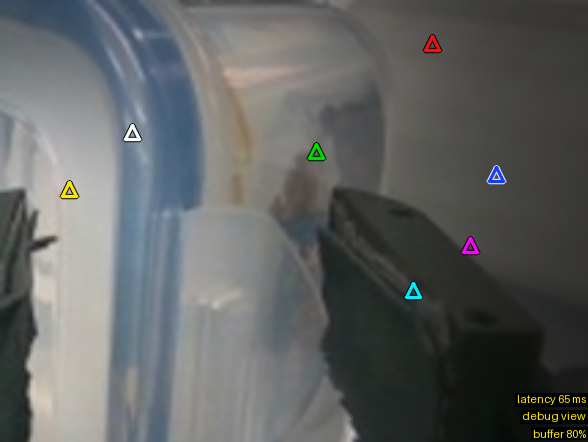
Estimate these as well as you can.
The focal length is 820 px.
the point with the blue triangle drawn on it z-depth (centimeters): 37
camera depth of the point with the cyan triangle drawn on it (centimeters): 8
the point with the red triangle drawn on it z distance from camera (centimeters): 44
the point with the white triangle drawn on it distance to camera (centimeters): 9
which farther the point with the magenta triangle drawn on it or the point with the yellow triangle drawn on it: point with the magenta triangle drawn on it
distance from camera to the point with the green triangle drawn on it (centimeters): 11
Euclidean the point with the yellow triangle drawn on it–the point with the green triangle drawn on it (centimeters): 3
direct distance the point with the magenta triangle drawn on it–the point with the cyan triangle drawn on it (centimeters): 27
